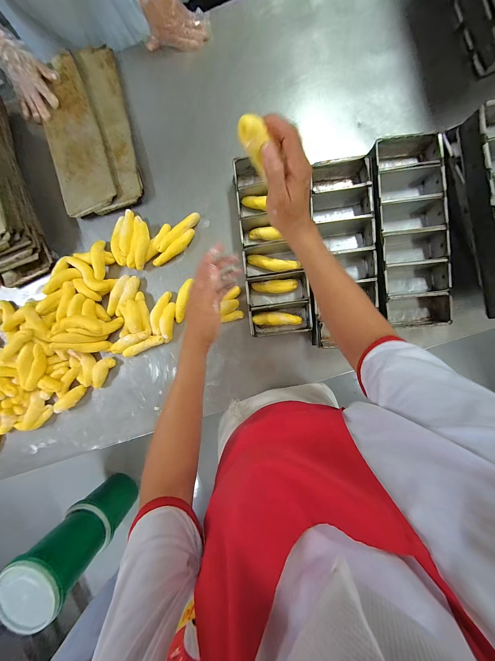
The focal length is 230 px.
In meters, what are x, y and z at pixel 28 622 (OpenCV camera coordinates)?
(-0.930, 1.239, 0.961)

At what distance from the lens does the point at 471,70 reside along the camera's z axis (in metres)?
0.623

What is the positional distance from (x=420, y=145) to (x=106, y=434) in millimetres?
1209

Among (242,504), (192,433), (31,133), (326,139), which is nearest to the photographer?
(242,504)

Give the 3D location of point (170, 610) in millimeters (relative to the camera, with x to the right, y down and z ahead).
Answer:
(-73, 265, 214)

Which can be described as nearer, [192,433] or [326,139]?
[192,433]

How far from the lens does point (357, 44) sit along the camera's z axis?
25.08 inches

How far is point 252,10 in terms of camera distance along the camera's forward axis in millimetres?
669

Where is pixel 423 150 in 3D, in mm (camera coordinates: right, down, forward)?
(465, -476, 598)

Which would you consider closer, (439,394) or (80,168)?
(439,394)

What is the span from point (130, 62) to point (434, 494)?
1.178m

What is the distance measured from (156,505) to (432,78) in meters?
1.331

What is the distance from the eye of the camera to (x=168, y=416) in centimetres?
35.2

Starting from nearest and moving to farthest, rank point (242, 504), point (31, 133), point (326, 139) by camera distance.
point (242, 504) < point (326, 139) < point (31, 133)

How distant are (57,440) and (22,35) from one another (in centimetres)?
135.7

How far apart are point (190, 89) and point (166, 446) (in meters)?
0.953

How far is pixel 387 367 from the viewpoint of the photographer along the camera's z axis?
0.988ft

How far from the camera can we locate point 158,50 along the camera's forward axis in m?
0.682

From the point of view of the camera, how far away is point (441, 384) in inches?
9.64

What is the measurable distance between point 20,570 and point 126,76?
2007 mm

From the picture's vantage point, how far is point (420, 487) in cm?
19.2

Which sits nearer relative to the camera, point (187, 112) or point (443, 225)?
point (443, 225)

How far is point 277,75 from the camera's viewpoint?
0.663 metres
